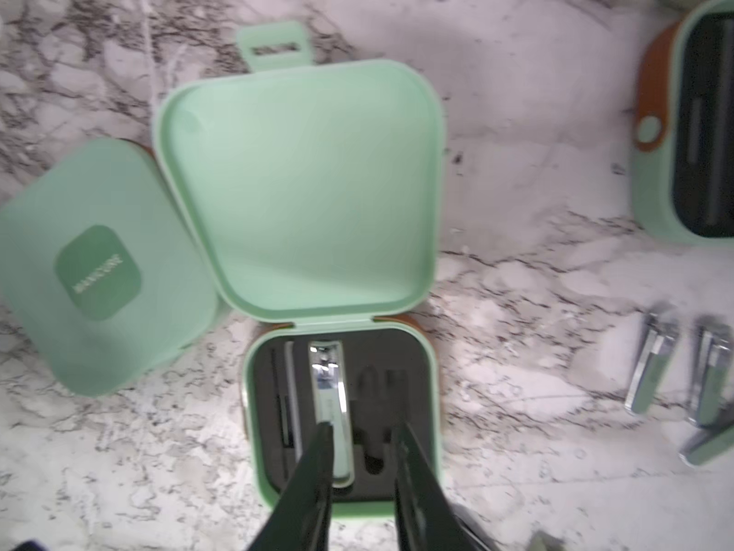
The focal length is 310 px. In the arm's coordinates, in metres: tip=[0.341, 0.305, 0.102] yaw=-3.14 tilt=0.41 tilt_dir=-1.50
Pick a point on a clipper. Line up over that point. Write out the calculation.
Clipper: at (327, 381)
Going straight down, the gripper lands at: (371, 358)
Gap right in the picture ≈ -0.024 m
Gap up in the picture ≈ -0.012 m
Picture right, in the arm's axes = (cos(yaw), sin(yaw)) = (cos(-3.14), sin(-3.14)) = (-1.000, -0.002)
Picture up, in the arm's axes = (-sin(yaw), cos(yaw)) = (0.002, -1.000)
Move = gap right × picture right + gap up × picture up = -0.024 × (-1.000, -0.002) + (-0.012) × (0.002, -1.000) = (0.024, 0.012) m
New position = tip + move = (0.341, 0.305) + (0.024, 0.012) = (0.365, 0.317) m
Distance to move = √(0.024² + 0.012²) = 0.027 m
Lined up before the move (within 0.02 m)? 0.027 ≥ 0.02, so no
